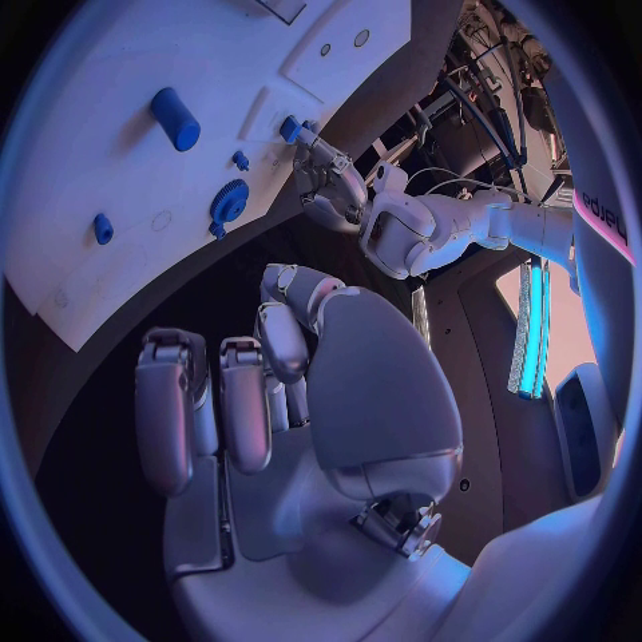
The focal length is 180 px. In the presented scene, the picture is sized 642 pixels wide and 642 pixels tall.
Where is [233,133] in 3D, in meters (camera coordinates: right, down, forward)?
(-0.083, -0.151, 0.131)

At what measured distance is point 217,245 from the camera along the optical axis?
0.30 m

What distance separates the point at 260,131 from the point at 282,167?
12.7 centimetres

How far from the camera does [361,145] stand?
486 mm

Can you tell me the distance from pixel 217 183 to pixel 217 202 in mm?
23

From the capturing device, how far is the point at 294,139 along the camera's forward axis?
0.19 m

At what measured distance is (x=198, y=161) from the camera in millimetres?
124

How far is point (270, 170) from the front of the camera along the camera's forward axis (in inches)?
9.78

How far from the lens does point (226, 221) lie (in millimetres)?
223

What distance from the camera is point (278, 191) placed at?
343 millimetres

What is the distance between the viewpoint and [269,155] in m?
0.21

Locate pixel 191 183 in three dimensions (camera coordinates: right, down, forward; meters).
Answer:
(-0.129, -0.113, 0.139)

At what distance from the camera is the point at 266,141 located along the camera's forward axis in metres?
0.17

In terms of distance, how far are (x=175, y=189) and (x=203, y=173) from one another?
33mm

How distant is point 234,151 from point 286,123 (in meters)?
0.07

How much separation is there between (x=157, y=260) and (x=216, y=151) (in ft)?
0.42

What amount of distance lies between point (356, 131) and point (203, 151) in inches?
16.08

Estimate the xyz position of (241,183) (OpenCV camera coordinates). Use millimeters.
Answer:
(-101, -148, 204)
